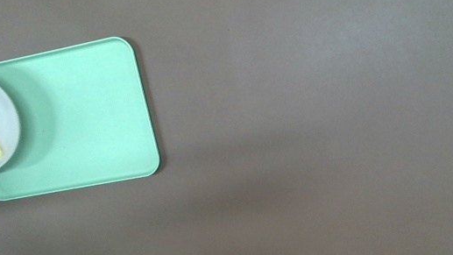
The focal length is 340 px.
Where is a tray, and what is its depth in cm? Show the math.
Pixel: (76, 95)
Edge pixels: (53, 50), (77, 187)
Size in the image = sqrt((77 - 53)**2 + (187 - 50)**2) = 139 px
Actual size ~ 26.7 cm
Depth = focal length * actual size / size in the image = 340 * 26.7 / 139 = 65.3 cm
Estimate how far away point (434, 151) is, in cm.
60.8
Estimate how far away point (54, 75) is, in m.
0.640
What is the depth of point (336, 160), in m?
0.628
